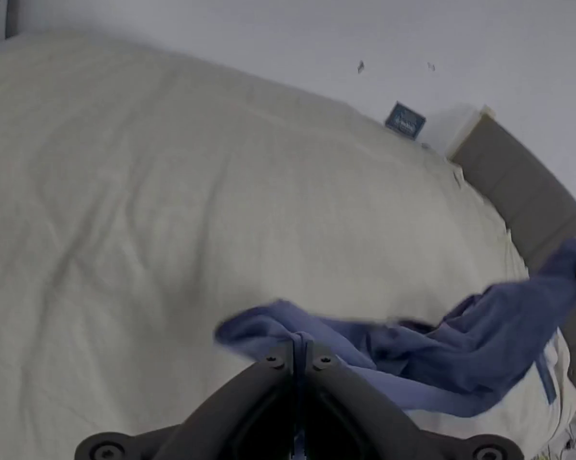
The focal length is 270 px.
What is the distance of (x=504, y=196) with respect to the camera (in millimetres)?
786

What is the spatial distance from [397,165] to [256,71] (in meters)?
0.645

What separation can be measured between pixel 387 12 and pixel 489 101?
67.3cm

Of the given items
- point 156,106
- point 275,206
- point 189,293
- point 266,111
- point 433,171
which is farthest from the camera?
point 433,171

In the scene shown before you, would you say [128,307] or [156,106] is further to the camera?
[156,106]

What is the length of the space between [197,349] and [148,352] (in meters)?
0.049

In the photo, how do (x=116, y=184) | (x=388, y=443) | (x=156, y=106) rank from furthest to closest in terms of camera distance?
(x=156, y=106)
(x=116, y=184)
(x=388, y=443)

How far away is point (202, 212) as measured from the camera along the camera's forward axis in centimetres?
36.4

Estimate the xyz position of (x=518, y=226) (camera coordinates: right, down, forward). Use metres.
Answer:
(0.779, -0.009, 0.707)

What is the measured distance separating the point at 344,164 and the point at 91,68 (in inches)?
27.90

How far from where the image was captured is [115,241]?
0.925ft

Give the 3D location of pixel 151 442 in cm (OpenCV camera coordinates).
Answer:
(-3.7, 5.6, 5.2)

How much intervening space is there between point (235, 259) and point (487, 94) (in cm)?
135.5

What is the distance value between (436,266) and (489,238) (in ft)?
1.197

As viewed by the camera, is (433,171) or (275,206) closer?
(275,206)

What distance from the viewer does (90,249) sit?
0.261 m

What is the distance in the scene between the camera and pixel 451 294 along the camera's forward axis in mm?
464

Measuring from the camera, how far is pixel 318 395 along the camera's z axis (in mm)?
74

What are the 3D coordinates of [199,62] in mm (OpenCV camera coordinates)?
(-300, -552, 768)

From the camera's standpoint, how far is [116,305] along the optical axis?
24.1 cm

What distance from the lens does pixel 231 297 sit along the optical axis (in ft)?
1.001

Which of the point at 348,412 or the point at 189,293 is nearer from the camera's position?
the point at 348,412

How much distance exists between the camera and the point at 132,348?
22.3 centimetres
